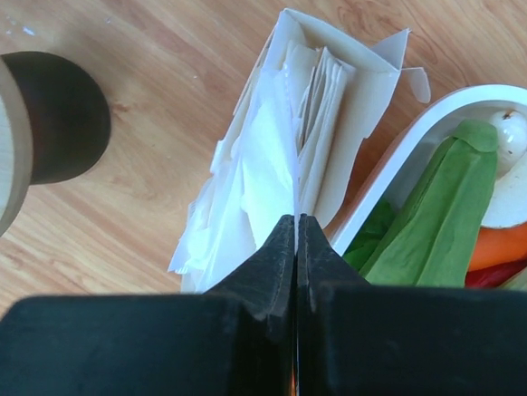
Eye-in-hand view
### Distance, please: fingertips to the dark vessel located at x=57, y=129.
15.3 centimeters

